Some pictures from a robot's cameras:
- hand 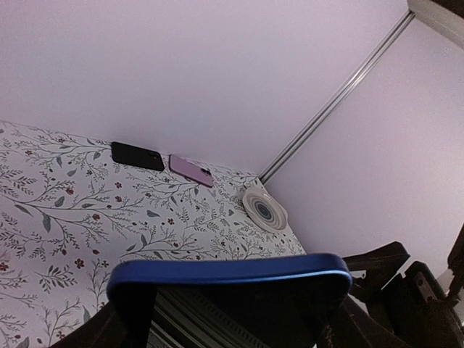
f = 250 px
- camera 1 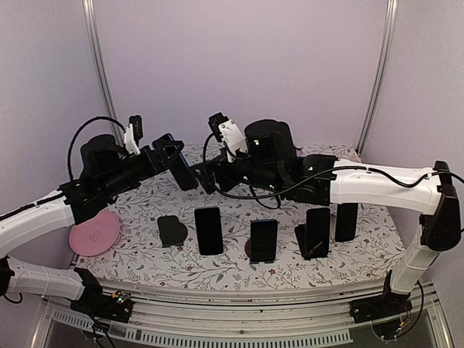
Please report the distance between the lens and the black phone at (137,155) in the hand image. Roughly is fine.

Estimated at 61 centimeters.

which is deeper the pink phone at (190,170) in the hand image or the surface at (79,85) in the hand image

The farther one is the pink phone at (190,170) in the hand image.

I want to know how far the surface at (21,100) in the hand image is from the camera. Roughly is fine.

Estimated at 38 centimeters.

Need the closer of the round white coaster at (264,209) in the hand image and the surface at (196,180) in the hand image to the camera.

The surface at (196,180) in the hand image, by the look of it.

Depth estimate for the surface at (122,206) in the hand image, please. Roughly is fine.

Estimated at 47 centimeters.

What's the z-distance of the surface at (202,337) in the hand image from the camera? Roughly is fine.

Estimated at 7 centimeters.

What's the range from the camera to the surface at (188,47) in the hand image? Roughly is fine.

Roughly 50 centimeters.

